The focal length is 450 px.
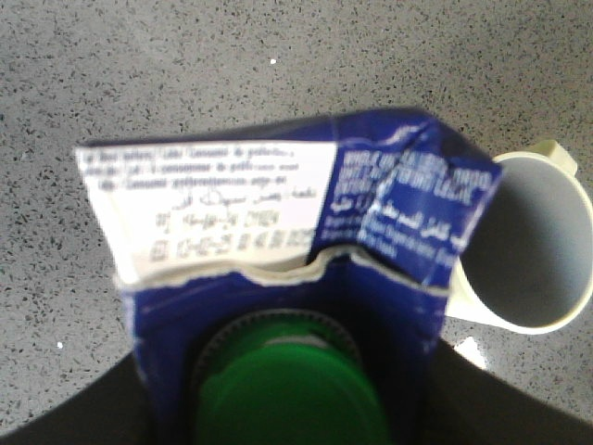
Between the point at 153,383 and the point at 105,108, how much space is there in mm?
227

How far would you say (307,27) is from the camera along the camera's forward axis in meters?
0.30

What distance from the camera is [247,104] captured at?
29.1 cm

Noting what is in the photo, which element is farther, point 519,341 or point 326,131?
point 519,341

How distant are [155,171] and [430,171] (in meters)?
0.04

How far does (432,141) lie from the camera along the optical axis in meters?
0.07

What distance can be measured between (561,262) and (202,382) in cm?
21.6

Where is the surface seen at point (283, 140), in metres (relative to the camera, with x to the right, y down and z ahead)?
(-0.002, -0.009, 0.066)

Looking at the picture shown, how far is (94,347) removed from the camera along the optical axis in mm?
250

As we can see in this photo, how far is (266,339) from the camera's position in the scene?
0.248 ft

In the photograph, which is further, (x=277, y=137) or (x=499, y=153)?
(x=499, y=153)

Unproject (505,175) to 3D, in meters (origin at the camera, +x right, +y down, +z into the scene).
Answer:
(0.111, -0.014, 0.243)

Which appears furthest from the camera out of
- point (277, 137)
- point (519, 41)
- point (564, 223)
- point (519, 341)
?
point (519, 41)

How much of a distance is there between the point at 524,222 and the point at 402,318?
8.19 inches

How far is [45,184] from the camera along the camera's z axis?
253 millimetres

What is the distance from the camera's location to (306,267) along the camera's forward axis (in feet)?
0.26

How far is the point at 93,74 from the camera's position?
0.27 m

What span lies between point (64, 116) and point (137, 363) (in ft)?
0.74

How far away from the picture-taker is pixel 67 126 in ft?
0.85

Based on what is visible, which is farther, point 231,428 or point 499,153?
point 499,153

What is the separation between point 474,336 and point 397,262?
0.862 feet

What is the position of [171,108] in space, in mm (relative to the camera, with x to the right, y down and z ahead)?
(-76, -57, 278)

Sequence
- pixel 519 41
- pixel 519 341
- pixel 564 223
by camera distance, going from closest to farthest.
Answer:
pixel 564 223
pixel 519 341
pixel 519 41
